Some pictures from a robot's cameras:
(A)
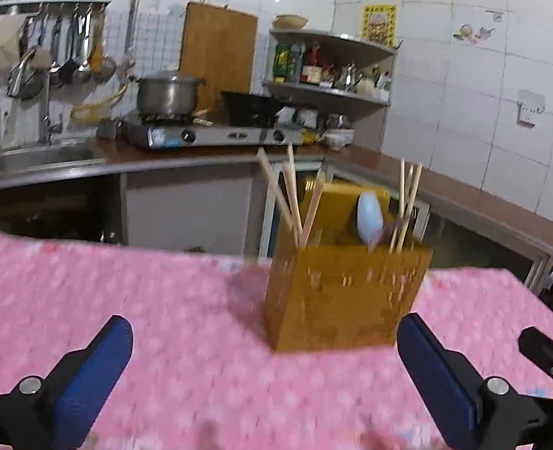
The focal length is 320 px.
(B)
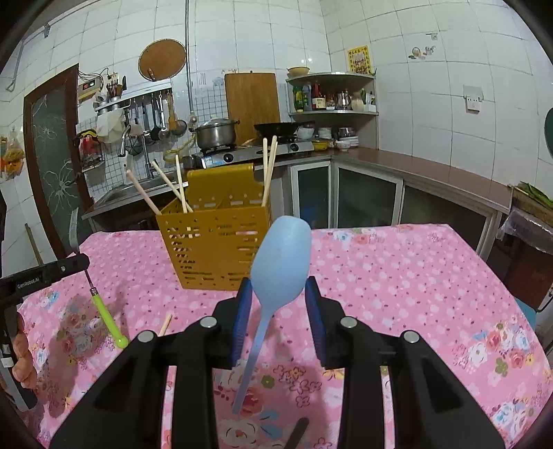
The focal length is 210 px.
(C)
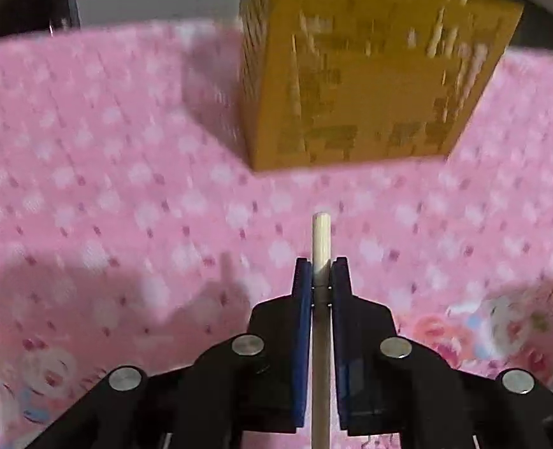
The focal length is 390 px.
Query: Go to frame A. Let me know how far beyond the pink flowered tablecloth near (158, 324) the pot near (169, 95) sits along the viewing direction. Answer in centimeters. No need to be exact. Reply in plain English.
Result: Relative to the camera, the pot near (169, 95) is deeper than the pink flowered tablecloth near (158, 324) by 75 cm.
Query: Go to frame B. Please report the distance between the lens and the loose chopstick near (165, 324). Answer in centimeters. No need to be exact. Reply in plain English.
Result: The range from the camera to the loose chopstick near (165, 324) is 24 cm.
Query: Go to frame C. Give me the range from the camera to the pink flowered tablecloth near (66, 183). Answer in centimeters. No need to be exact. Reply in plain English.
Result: The distance between the lens and the pink flowered tablecloth near (66, 183) is 23 cm.
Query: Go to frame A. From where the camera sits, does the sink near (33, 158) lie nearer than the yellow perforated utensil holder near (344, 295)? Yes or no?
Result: No.
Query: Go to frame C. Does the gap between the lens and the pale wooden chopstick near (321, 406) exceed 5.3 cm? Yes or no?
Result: Yes.
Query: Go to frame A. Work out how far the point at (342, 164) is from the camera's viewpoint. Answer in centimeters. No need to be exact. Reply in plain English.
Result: The photo places the point at (342, 164) at a depth of 139 cm.
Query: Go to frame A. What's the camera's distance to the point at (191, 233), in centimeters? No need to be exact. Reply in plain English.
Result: The depth at the point at (191, 233) is 123 cm.
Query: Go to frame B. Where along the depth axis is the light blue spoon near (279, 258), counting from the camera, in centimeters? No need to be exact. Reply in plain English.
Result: From where the picture was taken, the light blue spoon near (279, 258) is about 12 cm away.
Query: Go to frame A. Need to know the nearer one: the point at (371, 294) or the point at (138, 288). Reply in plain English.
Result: Comparing the point at (371, 294) with the point at (138, 288), the nearer to the camera is the point at (371, 294).
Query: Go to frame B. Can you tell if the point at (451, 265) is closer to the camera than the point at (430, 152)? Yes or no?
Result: Yes.
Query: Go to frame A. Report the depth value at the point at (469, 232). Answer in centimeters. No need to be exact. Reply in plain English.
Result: The point at (469, 232) has a depth from the camera of 103 cm.
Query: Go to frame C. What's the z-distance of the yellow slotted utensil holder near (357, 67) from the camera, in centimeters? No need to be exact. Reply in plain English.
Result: The yellow slotted utensil holder near (357, 67) is at a depth of 19 cm.
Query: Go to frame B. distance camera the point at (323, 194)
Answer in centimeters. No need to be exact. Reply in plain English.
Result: The z-distance from the camera to the point at (323, 194) is 141 cm.
